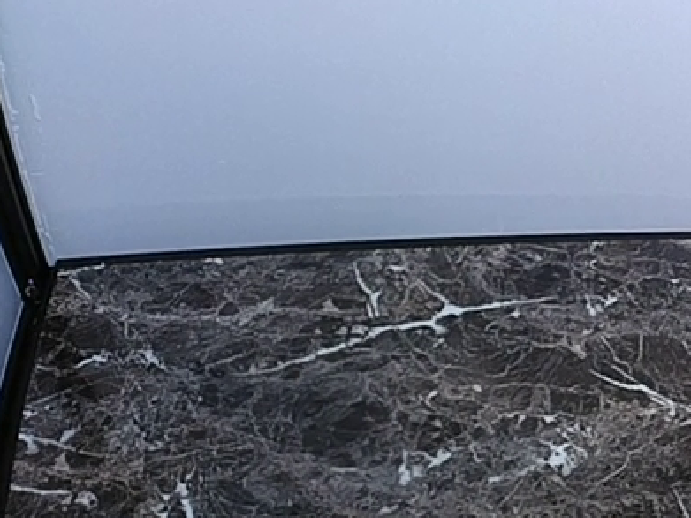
measured depth of the surface at (499, 368):
0.470 meters
the surface at (483, 177) depth (from camera):
0.582 meters
the surface at (492, 82) depth from viewpoint:
0.515 meters
camera range to the surface at (398, 281):
0.542 meters
depth at the surface at (485, 398):
0.446 meters
range the surface at (483, 177) to the surface at (53, 349):
0.424 meters
